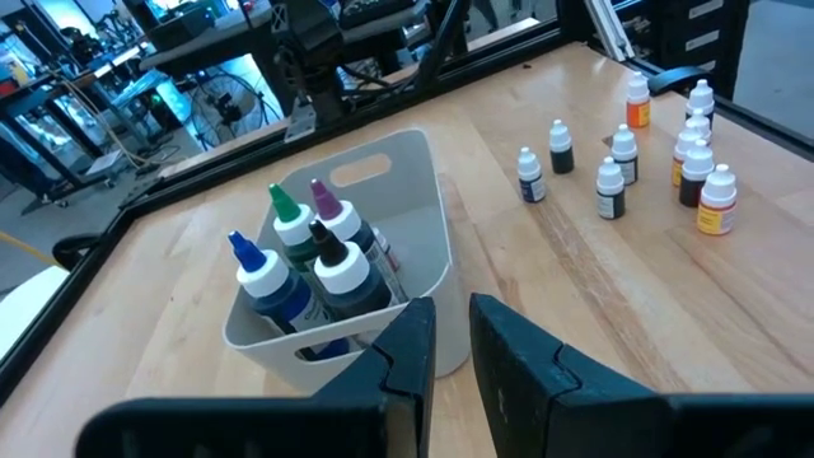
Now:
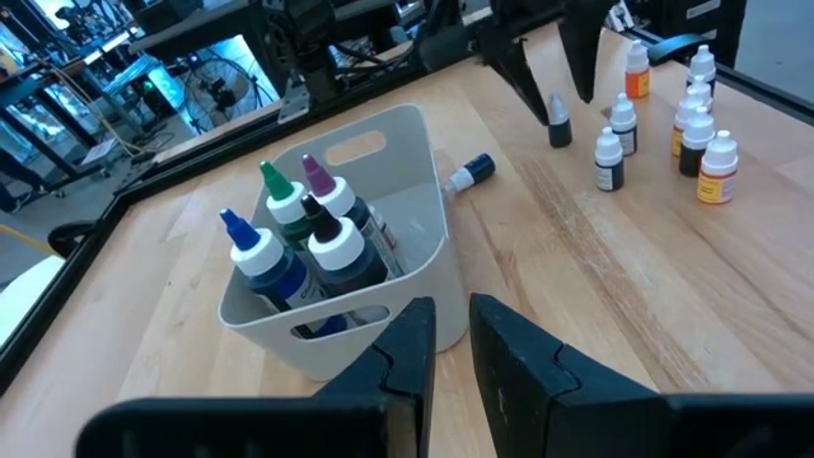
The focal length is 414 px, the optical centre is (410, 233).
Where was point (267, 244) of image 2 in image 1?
[273, 267]
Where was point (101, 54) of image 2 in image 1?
[111, 67]
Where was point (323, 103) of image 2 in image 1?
[329, 124]
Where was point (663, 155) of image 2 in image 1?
[663, 185]
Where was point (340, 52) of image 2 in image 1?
[347, 74]
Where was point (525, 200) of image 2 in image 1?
[528, 226]
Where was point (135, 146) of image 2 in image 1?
[140, 158]
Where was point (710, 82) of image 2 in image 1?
[708, 115]
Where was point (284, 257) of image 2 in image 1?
[289, 279]
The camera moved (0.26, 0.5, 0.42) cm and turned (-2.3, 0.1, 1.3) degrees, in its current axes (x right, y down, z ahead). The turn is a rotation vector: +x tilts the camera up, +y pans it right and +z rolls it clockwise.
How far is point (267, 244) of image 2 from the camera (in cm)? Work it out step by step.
In image 1: (273, 267)
Lens distortion: small
Without the rotation = (273, 267) rotated by (2.3, -0.1, -1.3) degrees = (273, 253)
Shift in y = 253 - 244 = 9 px, too small to triangulate
Depth by eye ≈ 23.2 cm
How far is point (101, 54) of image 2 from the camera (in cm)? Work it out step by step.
In image 1: (111, 67)
Lens distortion: small
Without the rotation = (111, 67) rotated by (2.3, -0.1, -1.3) degrees = (101, 54)
Shift in x = 101 - 101 = 0 px, too small to triangulate
Depth by eye ≈ 349.2 cm
